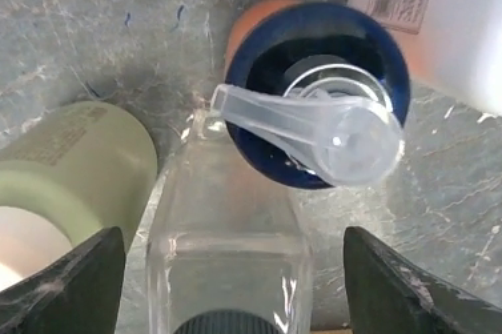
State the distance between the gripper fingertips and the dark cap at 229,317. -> 27 millimetres
